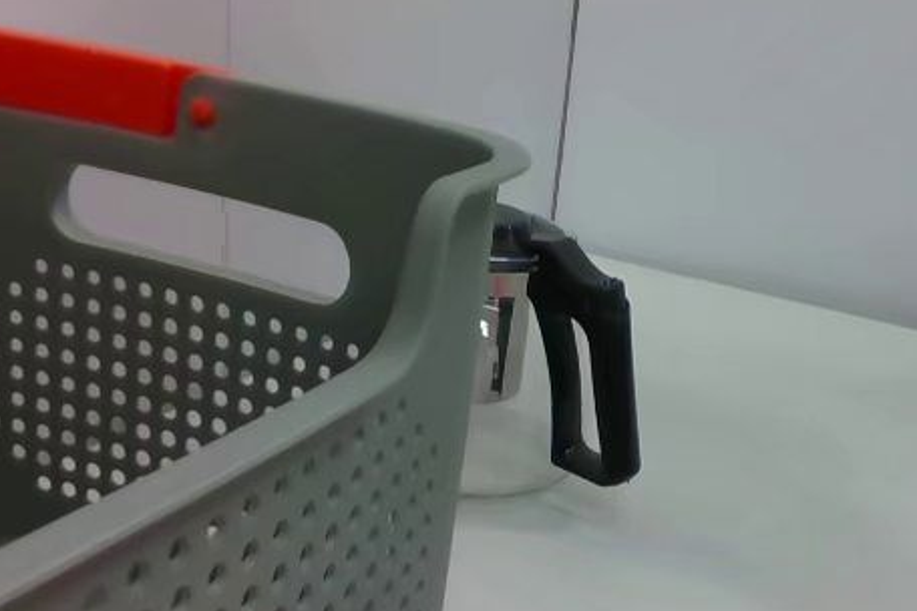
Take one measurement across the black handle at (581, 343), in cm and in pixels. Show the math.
Physical span ≈ 11.7 cm
Edges: (555, 226), (614, 485)
Span in the image = √((614 − 555)² + (485 − 226)²) = 266 px
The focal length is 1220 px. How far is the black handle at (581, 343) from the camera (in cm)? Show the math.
Distance = focal length × physical span / span in the image = 1220 × 11.7 / 266 = 53.7 cm
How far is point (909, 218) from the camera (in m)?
0.87
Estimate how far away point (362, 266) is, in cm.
37.0
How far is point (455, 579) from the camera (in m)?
0.49
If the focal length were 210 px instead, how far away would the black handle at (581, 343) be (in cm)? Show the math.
Distance = focal length × physical span / span in the image = 210 × 11.7 / 266 = 9.2 cm
